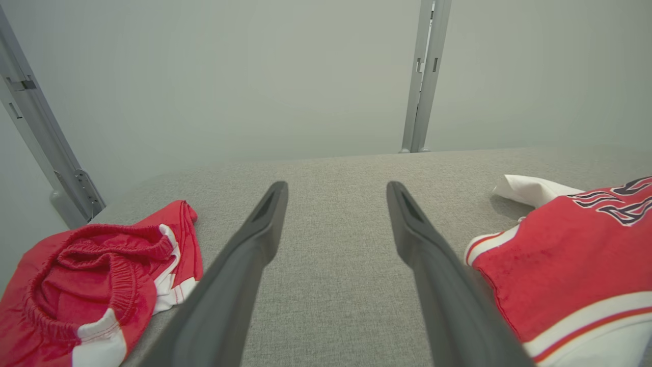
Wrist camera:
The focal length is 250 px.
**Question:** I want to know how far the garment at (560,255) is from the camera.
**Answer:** Roughly 7.2 inches

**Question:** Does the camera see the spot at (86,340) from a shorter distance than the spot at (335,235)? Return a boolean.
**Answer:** True

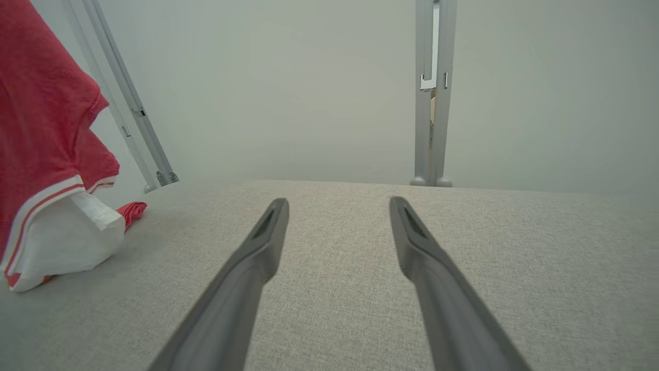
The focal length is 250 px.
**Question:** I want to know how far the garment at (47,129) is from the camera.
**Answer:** Roughly 9.5 inches

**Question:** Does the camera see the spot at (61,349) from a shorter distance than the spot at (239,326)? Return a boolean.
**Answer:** False

